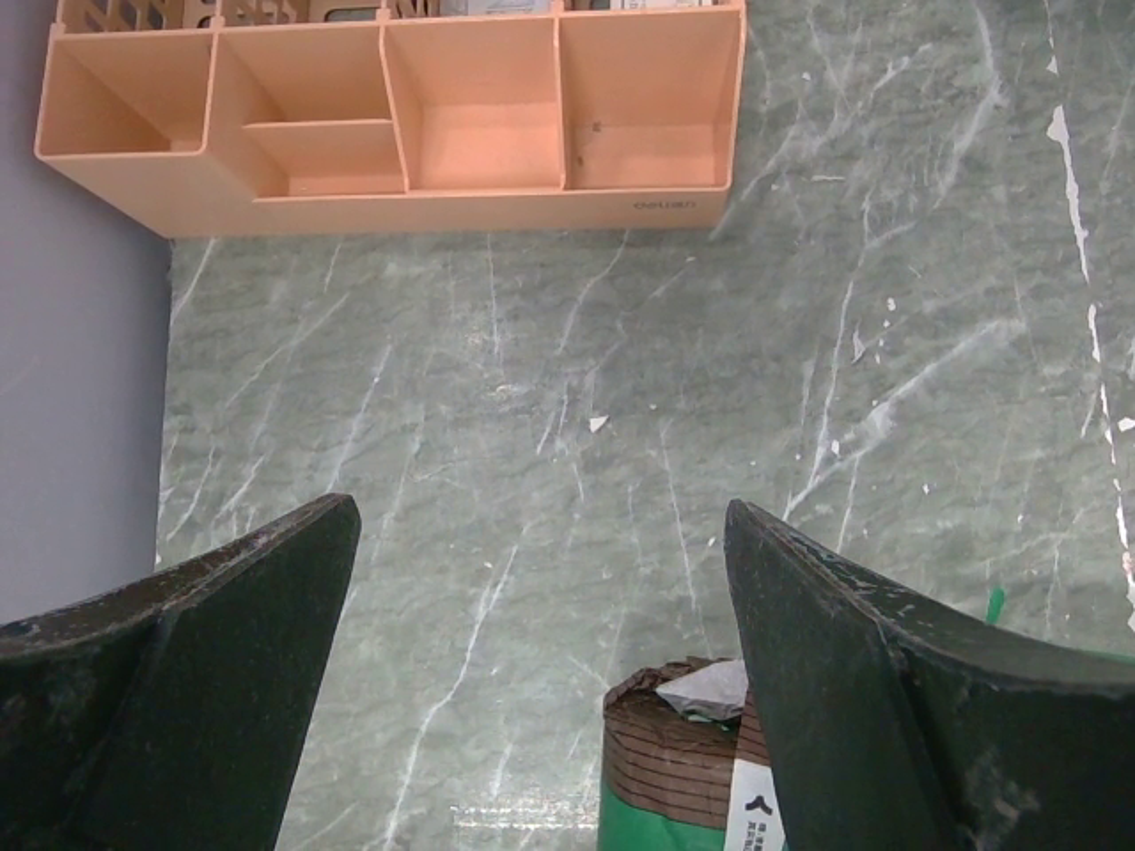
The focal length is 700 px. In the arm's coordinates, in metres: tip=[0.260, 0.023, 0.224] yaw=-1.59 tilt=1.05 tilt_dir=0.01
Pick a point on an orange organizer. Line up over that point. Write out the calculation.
Orange organizer: pixel (391, 124)
Going straight down, the gripper lands at: (599, 539)
Gap right in the picture ≈ -0.099 m
Gap up in the picture ≈ 0.200 m
Picture right, in the arm's axes = (cos(yaw), sin(yaw)) = (cos(-1.59), sin(-1.59)) = (-0.019, -1.000)
Picture up, in the arm's axes = (-sin(yaw), cos(yaw)) = (1.000, -0.019)
Move = gap right * picture right + gap up * picture up = -0.099 * (-0.019, -1.000) + 0.200 * (1.000, -0.019) = (0.202, 0.095) m
Goal = tip + move = (0.260, 0.023) + (0.202, 0.095) = (0.462, 0.118) m
Length of the move = sqrt(0.202^2 + 0.095^2) = 0.223 m
Lined up before the move (within 0.02 m)? 0.223 >= 0.02, so no
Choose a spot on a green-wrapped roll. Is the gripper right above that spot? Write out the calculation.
Green-wrapped roll: pixel (683, 789)
Going straight down, the gripper lands at: (599, 539)
Gap right in the picture ≈ 0.032 m
Gap up in the picture ≈ -0.088 m
Picture right, in the arm's axes = (cos(yaw), sin(yaw)) = (cos(-1.59), sin(-1.59)) = (-0.019, -1.000)
Picture up, in the arm's axes = (-sin(yaw), cos(yaw)) = (1.000, -0.019)
Move = gap right * picture right + gap up * picture up = 0.032 * (-0.019, -1.000) + (-0.088) * (1.000, -0.019) = (-0.089, -0.030) m
Goal = tip + move = (0.260, 0.023) + (-0.089, -0.030) = (0.171, -0.007) m
Length of the move = sqrt((-0.089)^2 + (-0.030)^2) = 0.094 m
Lined up (within 0.02 m)? 0.094 >= 0.02, so no
